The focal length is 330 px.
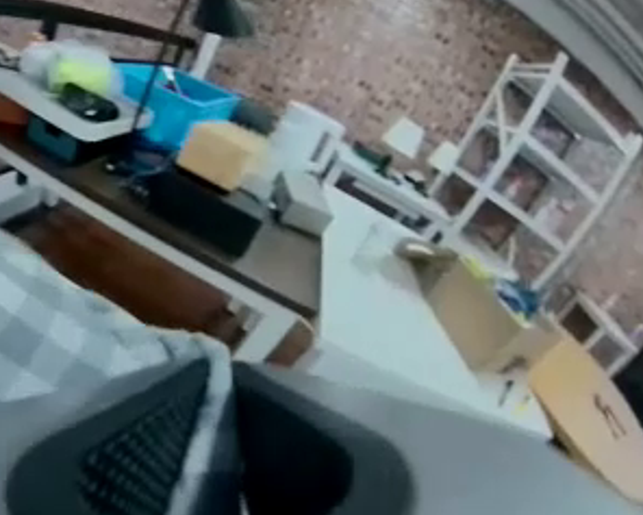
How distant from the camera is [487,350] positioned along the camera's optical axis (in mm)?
673

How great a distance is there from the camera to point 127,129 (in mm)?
541

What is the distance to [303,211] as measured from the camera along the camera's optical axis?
0.751 meters

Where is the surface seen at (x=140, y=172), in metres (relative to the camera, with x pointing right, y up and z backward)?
(-0.351, 0.163, -0.559)

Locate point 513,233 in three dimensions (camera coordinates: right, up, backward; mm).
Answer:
(1731, 168, -2932)

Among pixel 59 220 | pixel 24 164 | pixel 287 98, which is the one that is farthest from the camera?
pixel 287 98

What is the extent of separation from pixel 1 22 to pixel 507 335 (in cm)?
463.8

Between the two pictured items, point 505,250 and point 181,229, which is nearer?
point 181,229

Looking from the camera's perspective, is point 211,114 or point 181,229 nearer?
point 181,229

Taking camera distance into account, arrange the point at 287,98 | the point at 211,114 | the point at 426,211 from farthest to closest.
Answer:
1. the point at 287,98
2. the point at 426,211
3. the point at 211,114

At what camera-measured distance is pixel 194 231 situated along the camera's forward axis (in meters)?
0.534

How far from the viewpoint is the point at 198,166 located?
0.517 m

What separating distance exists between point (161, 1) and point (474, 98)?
2667 millimetres

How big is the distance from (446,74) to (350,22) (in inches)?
32.59

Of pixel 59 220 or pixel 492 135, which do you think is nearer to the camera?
pixel 59 220

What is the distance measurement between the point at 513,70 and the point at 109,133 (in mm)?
2778

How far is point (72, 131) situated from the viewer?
420 millimetres

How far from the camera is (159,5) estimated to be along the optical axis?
198.6 cm

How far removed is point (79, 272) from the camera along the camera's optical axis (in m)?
1.177

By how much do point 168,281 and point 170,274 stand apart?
48mm

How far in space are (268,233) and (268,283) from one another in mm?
163

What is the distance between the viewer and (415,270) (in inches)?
37.79

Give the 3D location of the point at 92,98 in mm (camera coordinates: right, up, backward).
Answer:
(-415, 293, -460)
